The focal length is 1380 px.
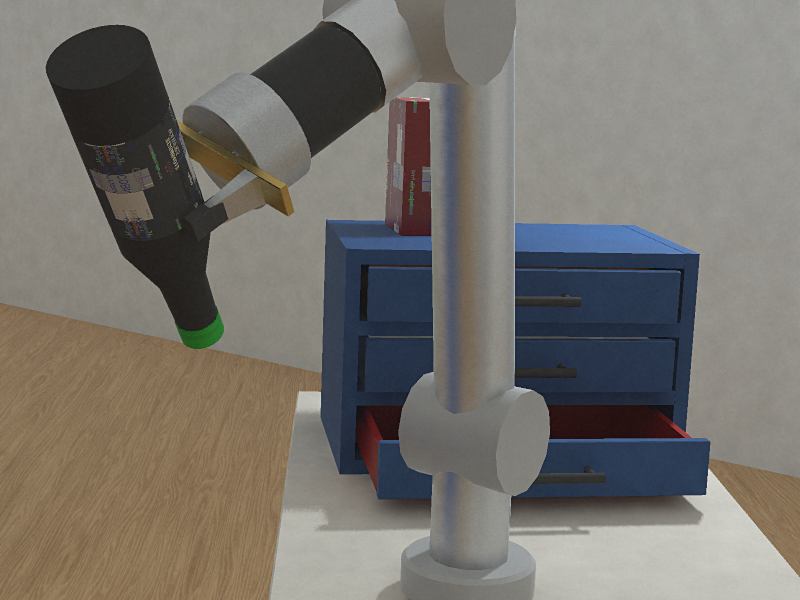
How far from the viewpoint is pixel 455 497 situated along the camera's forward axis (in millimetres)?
1192

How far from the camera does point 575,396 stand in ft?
5.196

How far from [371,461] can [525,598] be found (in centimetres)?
33.3

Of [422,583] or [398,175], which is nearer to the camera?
[422,583]

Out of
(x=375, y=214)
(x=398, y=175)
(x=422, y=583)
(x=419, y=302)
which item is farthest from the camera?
(x=375, y=214)

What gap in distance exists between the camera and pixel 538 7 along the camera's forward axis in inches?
165.25

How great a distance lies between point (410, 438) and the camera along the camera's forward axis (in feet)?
3.931

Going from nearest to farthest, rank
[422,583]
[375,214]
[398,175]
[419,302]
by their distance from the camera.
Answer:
[422,583] → [419,302] → [398,175] → [375,214]

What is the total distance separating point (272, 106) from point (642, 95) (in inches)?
130.34

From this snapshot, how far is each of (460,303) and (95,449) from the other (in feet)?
9.664

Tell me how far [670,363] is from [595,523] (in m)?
0.243

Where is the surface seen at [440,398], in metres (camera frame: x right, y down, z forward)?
(0.035, 0.085, 1.185)

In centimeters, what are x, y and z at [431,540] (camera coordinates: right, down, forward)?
(2.8, 21.4, 122.5)

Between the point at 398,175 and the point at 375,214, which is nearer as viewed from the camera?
the point at 398,175

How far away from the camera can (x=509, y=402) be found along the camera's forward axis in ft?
3.815

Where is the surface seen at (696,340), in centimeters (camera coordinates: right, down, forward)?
(86.9, 11.9, 403.3)

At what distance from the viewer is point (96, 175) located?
80.3cm

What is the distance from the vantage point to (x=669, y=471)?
1468mm

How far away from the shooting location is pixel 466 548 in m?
1.197

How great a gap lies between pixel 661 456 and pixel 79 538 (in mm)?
2084

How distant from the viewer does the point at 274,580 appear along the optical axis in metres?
1.250

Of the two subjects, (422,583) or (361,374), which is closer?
(422,583)

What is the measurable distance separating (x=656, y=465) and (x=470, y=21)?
2.280 feet
